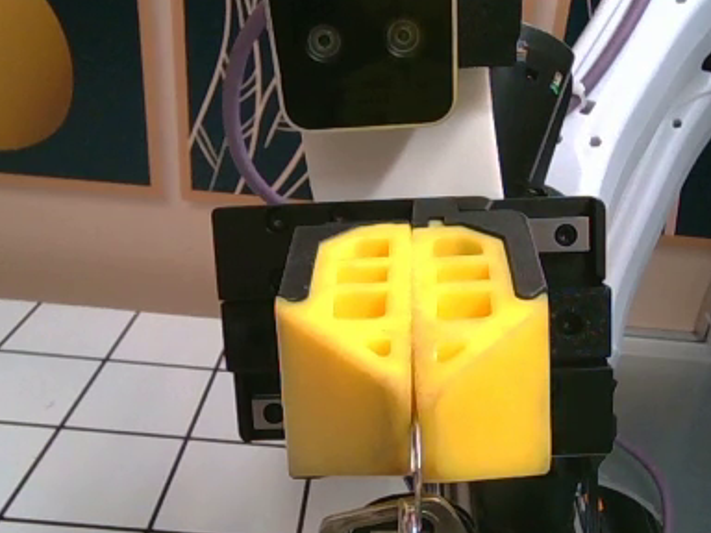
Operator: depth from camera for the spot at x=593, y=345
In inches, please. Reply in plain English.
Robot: The spot at x=593, y=345 appears at a camera distance of 7.2 inches.
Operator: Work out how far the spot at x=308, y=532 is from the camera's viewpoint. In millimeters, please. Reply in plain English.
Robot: Measured from the camera, the spot at x=308, y=532 is 489 millimeters away.
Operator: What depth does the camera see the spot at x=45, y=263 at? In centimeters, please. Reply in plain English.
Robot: From where the picture was taken, the spot at x=45, y=263 is about 80.8 centimeters away.
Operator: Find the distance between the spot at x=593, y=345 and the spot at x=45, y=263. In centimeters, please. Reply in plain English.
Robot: Straight-line distance, the spot at x=593, y=345 to the spot at x=45, y=263: 73.9 centimeters.
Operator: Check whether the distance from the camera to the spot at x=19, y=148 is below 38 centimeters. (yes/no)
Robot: no
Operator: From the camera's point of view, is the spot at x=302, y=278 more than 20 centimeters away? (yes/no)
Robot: no
